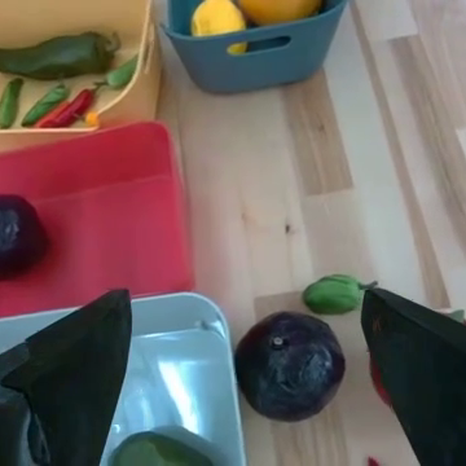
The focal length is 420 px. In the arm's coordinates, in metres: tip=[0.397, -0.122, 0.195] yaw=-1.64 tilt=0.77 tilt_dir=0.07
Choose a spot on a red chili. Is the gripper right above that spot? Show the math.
Red chili: at (67, 111)
Going straight down, the gripper lands at: (260, 370)
Error right in the image ≈ -0.163 m
Error up in the image ≈ 0.228 m
Image right, in the arm's axes = (cos(yaw), sin(yaw)) = (cos(-1.64), sin(-1.64)) = (-0.069, -0.998)
Image up, in the arm's axes = (-sin(yaw), cos(yaw)) = (0.998, -0.069)
Move = error right * image right + error up * image up = -0.163 * (-0.069, -0.998) + 0.228 * (0.998, -0.069) = (0.239, 0.147) m
Target = tip + move = (0.397, -0.122) + (0.239, 0.147) = (0.636, 0.025) m
Distance to move = sqrt(0.239^2 + 0.147^2) = 0.281 m
Lined up (within 0.02 m)? 0.281 >= 0.02, so no
